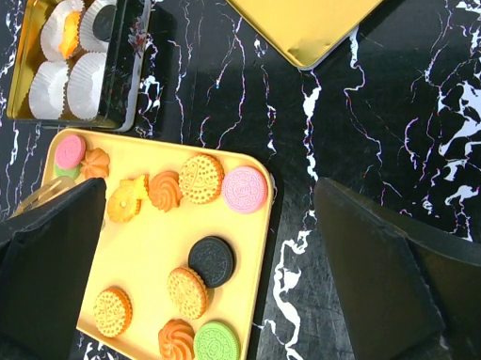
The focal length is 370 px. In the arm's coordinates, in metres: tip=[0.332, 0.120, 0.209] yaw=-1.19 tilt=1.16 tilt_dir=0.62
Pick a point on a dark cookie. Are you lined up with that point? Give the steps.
Dark cookie: pixel (104, 21)
Spot straight below the gripper: (321, 205)
Gap right in the picture ≈ -0.238 m
Gap up in the picture ≈ 0.230 m
Picture right, in the arm's axes = (cos(yaw), sin(yaw)) = (cos(-1.19), sin(-1.19)) = (0.372, -0.928)
Picture up, in the arm's axes = (-sin(yaw), cos(yaw)) = (0.928, 0.372)
Move = gap right × picture right + gap up × picture up = -0.238 × (0.372, -0.928) + 0.230 × (0.928, 0.372) = (0.125, 0.306) m
Target = tip + move = (0.332, 0.120) + (0.125, 0.306) = (0.457, 0.426) m
Length of the move = √(0.125² + 0.306²) = 0.331 m
Lined up (within 0.02 m)? 0.331 ≥ 0.02, so no
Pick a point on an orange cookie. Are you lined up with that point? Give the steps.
Orange cookie: pixel (70, 25)
Spot straight below the gripper: (321, 205)
Gap right in the picture ≈ -0.298 m
Gap up in the picture ≈ 0.240 m
Picture right, in the arm's axes = (cos(yaw), sin(yaw)) = (cos(-1.19), sin(-1.19)) = (0.372, -0.928)
Picture up, in the arm's axes = (-sin(yaw), cos(yaw)) = (0.928, 0.372)
Move = gap right × picture right + gap up × picture up = -0.298 × (0.372, -0.928) + 0.240 × (0.928, 0.372) = (0.112, 0.366) m
Target = tip + move = (0.332, 0.120) + (0.112, 0.366) = (0.444, 0.486) m
Length of the move = √(0.112² + 0.366²) = 0.383 m
Lined up (within 0.02 m)? 0.383 ≥ 0.02, so no
